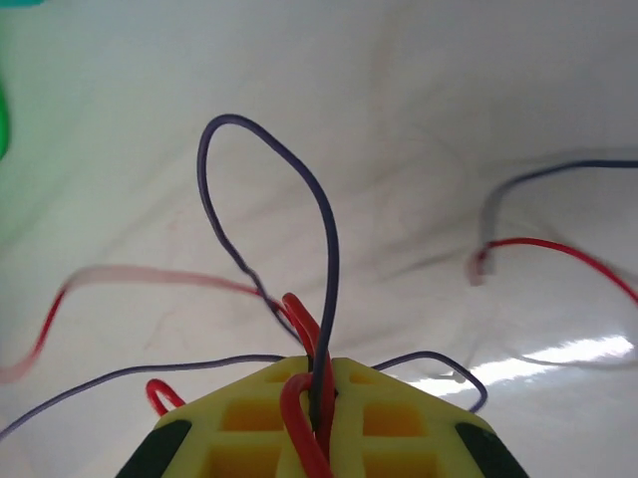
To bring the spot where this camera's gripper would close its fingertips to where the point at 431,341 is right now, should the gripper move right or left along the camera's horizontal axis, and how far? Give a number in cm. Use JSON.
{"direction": "right", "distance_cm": 3.9}

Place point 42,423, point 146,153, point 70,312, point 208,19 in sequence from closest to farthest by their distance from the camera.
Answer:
1. point 208,19
2. point 146,153
3. point 70,312
4. point 42,423

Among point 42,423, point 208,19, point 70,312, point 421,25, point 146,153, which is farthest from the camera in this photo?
point 42,423

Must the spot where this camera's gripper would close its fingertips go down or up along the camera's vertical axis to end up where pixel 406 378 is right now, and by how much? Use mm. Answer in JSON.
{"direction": "down", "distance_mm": 19}

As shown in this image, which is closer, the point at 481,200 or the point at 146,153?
the point at 481,200

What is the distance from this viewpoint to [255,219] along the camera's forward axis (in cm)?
16.0

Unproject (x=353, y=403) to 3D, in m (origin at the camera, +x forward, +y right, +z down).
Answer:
(0.070, 0.007, 0.030)

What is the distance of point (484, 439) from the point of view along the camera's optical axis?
59mm

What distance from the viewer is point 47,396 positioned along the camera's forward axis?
0.294m

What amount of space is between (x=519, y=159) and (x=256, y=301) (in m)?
0.115

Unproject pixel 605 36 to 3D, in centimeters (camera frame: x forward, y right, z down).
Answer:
(9.6, 7.1, -5.0)

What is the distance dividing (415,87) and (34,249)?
0.831 ft

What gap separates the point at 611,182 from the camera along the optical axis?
4.03 inches

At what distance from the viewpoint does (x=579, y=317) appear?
0.114 m

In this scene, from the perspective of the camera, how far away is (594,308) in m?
0.111

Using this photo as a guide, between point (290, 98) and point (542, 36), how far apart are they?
78 mm

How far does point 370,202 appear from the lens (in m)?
0.135

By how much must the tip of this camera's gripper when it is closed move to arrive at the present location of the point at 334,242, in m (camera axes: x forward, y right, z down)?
(0.050, 0.005, -0.032)

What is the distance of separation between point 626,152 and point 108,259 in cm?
22.8

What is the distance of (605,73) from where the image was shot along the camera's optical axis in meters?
0.097

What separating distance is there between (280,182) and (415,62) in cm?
6.3

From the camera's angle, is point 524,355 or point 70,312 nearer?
point 524,355

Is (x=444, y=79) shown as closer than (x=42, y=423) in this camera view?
Yes

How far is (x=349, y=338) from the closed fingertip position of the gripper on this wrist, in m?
0.060

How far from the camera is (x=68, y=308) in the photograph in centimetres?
24.7

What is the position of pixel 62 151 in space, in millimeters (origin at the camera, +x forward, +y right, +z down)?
(209, -137, -47)

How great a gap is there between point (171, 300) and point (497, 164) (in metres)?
0.160
